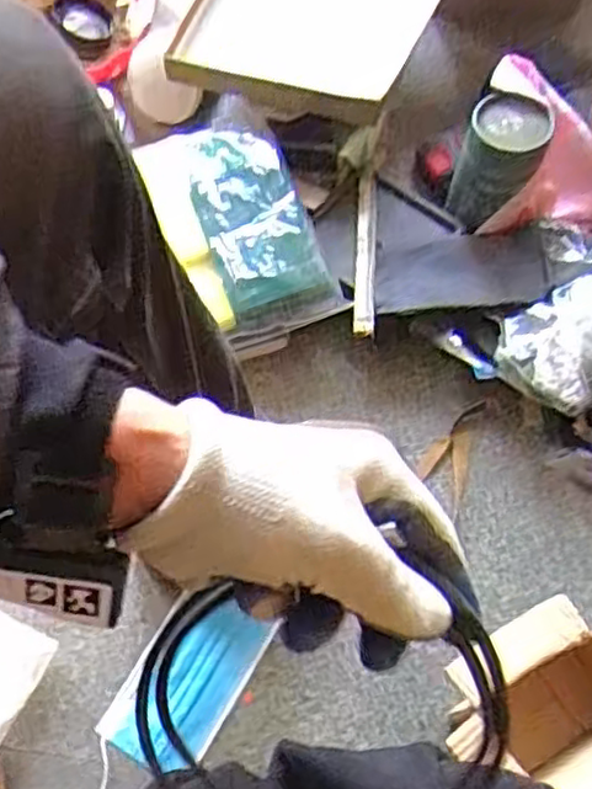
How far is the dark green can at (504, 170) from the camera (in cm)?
75.0
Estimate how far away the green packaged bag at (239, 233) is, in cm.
77.2
